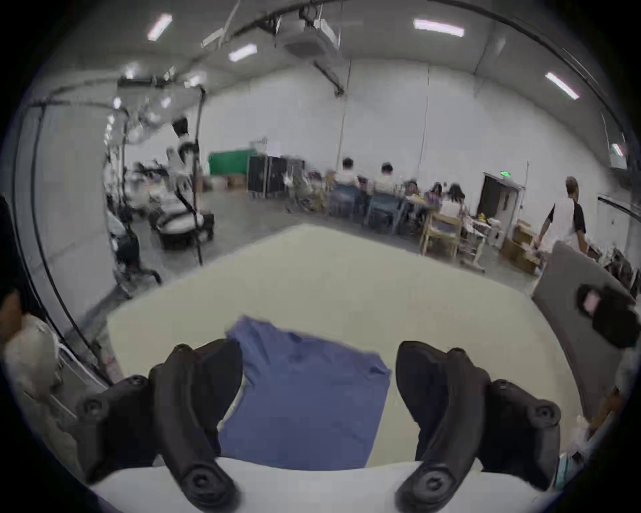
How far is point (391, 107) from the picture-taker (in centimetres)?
437.6

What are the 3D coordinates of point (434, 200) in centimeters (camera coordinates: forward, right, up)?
(289.9, 202.0, 101.4)

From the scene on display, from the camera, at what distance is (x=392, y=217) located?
303.5 cm

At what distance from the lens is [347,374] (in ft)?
1.372

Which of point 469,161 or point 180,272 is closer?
point 180,272

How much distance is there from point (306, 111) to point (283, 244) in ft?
22.136

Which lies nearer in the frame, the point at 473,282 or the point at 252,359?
the point at 252,359

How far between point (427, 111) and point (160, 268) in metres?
7.052

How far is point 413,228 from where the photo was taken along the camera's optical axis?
411.9cm

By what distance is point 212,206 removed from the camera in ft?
13.415

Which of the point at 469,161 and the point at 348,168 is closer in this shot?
the point at 348,168

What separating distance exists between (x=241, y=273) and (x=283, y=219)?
2753 millimetres

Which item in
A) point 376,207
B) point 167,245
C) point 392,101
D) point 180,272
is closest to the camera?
point 180,272

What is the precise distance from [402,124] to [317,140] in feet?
9.358

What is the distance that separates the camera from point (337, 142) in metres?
5.519

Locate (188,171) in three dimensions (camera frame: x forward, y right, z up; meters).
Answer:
(1.575, -1.412, 0.915)

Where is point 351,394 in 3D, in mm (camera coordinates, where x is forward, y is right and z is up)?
(367, 70, -319)

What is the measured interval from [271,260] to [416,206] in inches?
171.75

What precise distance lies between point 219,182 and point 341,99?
5290 millimetres

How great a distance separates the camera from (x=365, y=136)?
16.686 ft

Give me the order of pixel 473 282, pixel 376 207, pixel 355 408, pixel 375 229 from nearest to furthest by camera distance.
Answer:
pixel 355 408 → pixel 473 282 → pixel 376 207 → pixel 375 229

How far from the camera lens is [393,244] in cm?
294.6

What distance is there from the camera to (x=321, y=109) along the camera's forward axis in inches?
206.90
